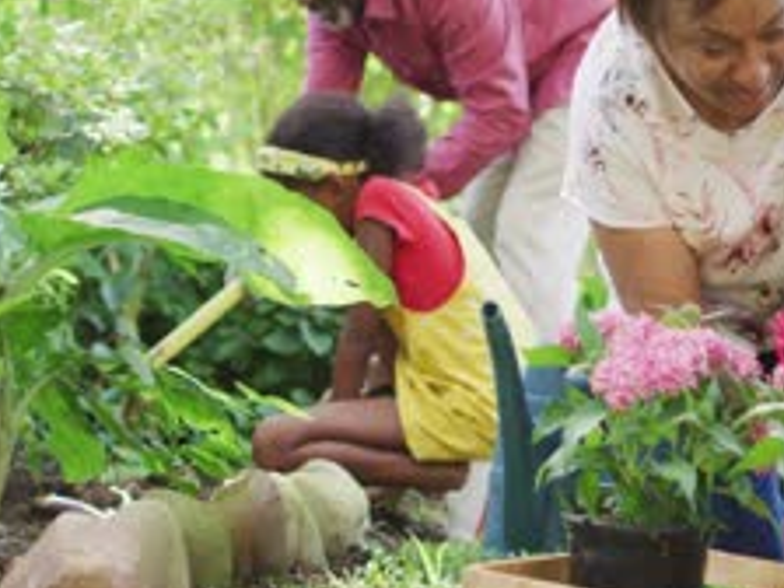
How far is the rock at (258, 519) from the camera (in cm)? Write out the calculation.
Endpoints: (247, 470), (280, 575)
Actual span ≈ 18.2 cm
Apparent span = √((280 − 247)² + (575 − 470)²) = 110 px
Focal length ≈ 2080 px
Distance = focal length × actual span ÷ apparent span = 2080 × 18.2 ÷ 110 = 344.1 cm
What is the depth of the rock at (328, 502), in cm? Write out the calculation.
Endpoints: (312, 460), (356, 547)
Actual span ≈ 18.6 cm
Apparent span = √((356 − 312)² + (547 − 460)²) = 97 px
Distance = focal length × actual span ÷ apparent span = 2080 × 18.6 ÷ 97 = 398.8 cm
